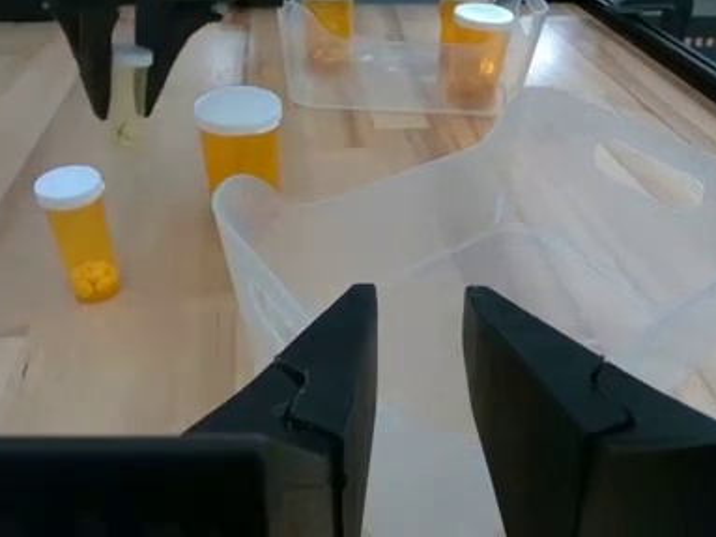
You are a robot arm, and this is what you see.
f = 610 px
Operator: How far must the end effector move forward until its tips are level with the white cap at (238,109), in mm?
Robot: Approximately 216 mm.
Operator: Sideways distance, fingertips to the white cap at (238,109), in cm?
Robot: It comes to 7.8 cm to the left.
